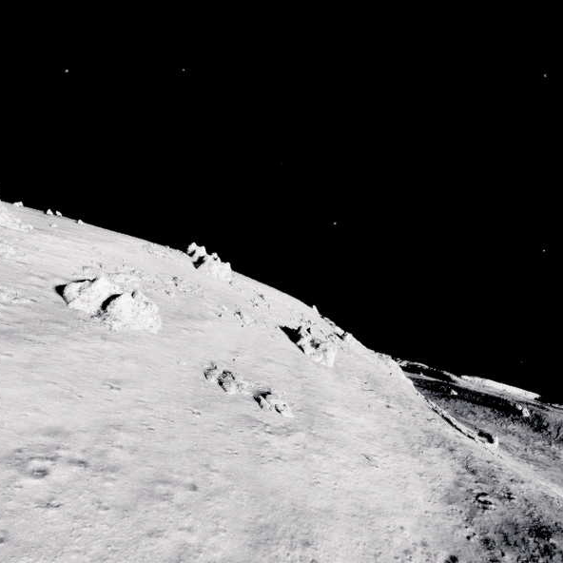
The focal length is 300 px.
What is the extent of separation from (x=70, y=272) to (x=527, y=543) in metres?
37.7

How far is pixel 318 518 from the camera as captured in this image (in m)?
13.5

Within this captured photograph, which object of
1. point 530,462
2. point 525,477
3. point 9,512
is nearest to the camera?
point 9,512

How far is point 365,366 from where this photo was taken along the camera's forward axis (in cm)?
5262

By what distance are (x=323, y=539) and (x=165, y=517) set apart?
21.4 feet

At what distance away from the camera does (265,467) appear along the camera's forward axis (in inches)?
597

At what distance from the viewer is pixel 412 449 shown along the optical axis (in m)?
26.2

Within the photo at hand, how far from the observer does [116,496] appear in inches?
396

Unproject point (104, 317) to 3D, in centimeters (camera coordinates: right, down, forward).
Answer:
(-1262, 256, 2137)

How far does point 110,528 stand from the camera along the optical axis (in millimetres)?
9052

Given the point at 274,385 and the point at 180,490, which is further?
the point at 274,385

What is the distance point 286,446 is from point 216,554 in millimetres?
8451

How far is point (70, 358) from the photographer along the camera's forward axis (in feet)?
52.8

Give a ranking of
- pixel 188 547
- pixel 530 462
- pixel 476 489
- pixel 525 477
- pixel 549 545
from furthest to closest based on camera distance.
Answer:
pixel 530 462 > pixel 525 477 > pixel 476 489 > pixel 549 545 > pixel 188 547

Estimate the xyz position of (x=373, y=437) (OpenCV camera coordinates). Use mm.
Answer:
(7352, 12640, 25037)

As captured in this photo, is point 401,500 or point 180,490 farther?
point 401,500

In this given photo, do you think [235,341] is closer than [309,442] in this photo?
No

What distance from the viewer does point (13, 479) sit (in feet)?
29.7

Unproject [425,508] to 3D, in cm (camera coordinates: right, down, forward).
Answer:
(845, 1337, 1845)

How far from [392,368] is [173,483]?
2765 inches

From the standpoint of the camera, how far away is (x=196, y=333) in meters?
27.6

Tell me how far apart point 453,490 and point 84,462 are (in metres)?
23.4

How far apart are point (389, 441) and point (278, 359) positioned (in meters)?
12.3
